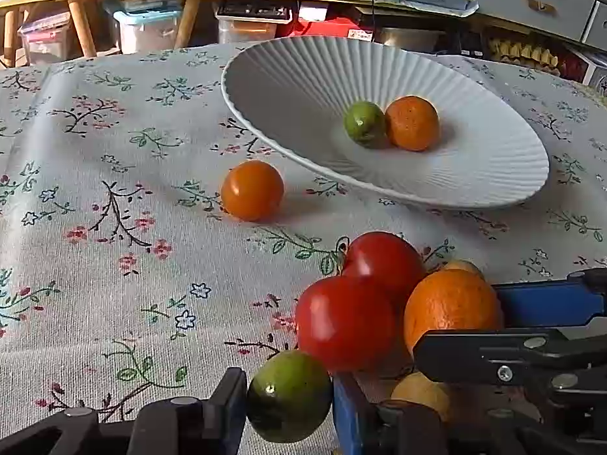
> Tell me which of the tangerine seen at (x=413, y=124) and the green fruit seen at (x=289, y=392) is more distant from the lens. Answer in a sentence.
Of the tangerine seen at (x=413, y=124) and the green fruit seen at (x=289, y=392), the one sitting further away is the tangerine.
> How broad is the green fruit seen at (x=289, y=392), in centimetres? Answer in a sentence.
A grasp on the green fruit seen at (x=289, y=392) requires a jaw opening of about 2.8 cm.
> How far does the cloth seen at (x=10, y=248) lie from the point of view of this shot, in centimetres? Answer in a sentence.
In this image, the depth of the cloth seen at (x=10, y=248) is roughly 21.2 cm.
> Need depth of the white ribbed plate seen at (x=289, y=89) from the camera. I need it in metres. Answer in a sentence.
The depth of the white ribbed plate seen at (x=289, y=89) is 0.305 m.
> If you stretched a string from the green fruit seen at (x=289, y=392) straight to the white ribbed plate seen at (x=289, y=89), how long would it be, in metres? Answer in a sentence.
Between the green fruit seen at (x=289, y=392) and the white ribbed plate seen at (x=289, y=89), the distance is 0.226 m.
